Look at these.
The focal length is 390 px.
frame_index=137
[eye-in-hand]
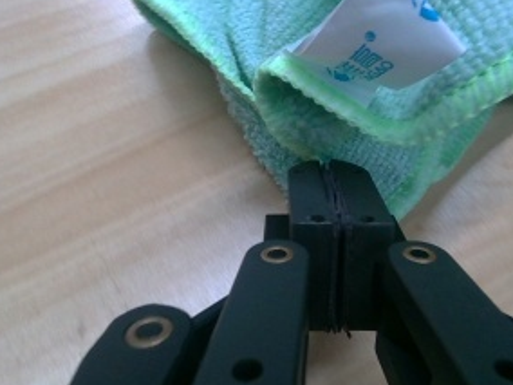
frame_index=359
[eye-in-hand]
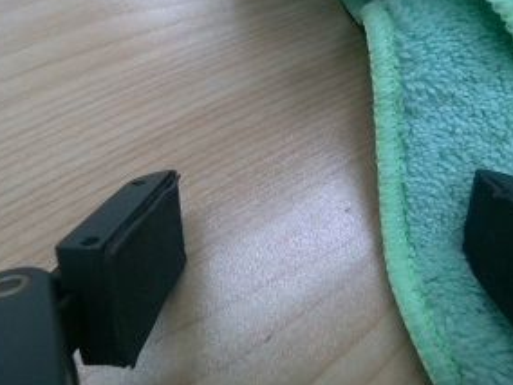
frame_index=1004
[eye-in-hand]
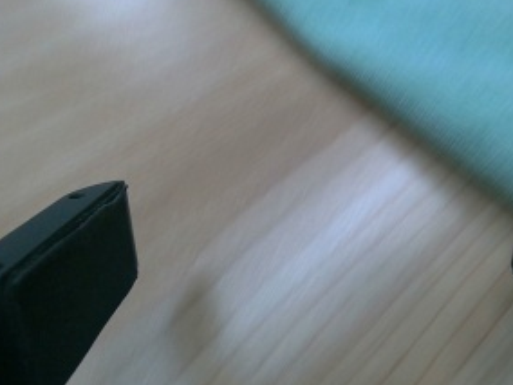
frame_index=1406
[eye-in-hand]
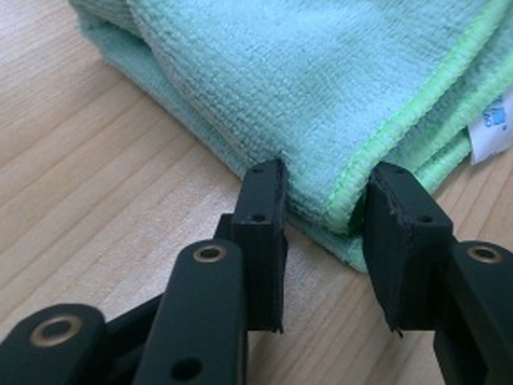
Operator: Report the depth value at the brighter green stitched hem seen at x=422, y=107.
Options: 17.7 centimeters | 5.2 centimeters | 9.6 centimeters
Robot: 9.6 centimeters
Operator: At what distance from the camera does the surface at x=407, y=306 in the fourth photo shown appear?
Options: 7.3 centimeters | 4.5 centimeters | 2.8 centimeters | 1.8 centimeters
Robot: 7.3 centimeters
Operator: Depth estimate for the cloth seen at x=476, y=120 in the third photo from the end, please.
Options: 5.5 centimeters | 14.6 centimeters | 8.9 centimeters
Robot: 8.9 centimeters
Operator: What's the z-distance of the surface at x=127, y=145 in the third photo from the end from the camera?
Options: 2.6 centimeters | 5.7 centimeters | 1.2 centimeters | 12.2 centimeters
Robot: 12.2 centimeters
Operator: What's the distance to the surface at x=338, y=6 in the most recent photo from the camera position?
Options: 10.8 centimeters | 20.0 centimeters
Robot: 10.8 centimeters
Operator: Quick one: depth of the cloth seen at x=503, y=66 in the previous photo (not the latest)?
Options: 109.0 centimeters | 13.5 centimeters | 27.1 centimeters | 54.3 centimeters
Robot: 13.5 centimeters
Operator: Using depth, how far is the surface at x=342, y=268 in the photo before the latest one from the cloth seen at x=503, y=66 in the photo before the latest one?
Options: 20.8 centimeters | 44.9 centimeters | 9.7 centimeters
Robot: 9.7 centimeters
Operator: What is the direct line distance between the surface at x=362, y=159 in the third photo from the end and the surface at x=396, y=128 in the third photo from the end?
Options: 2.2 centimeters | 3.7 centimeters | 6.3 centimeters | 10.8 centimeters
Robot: 2.2 centimeters
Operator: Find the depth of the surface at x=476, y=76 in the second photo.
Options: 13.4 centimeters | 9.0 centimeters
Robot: 9.0 centimeters
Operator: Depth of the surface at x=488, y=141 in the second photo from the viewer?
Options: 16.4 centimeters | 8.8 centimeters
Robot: 8.8 centimeters
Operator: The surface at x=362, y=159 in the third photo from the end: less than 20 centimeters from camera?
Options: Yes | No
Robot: Yes
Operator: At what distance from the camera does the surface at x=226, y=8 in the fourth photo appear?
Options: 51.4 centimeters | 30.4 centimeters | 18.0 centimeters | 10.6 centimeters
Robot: 10.6 centimeters
